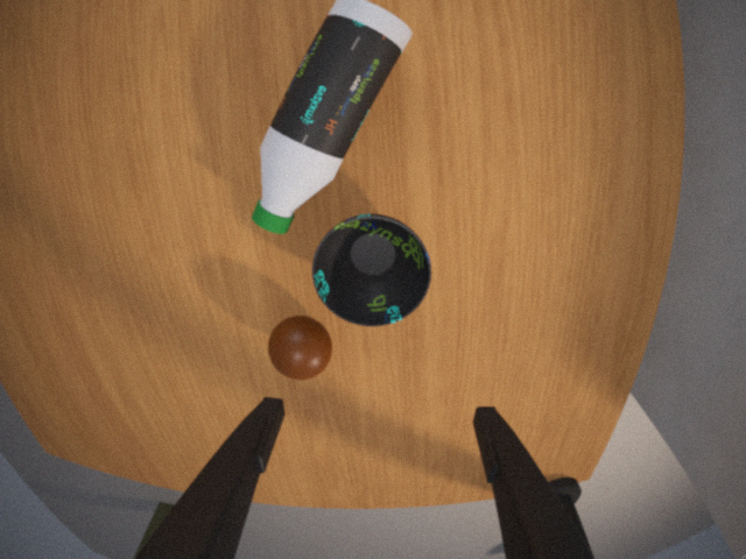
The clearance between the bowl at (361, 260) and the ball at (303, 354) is 0.029 meters.
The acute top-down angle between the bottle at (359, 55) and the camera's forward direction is 24°.
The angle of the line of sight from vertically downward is 24°.
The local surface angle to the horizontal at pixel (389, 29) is 35°.
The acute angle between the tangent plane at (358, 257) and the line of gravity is 89°.
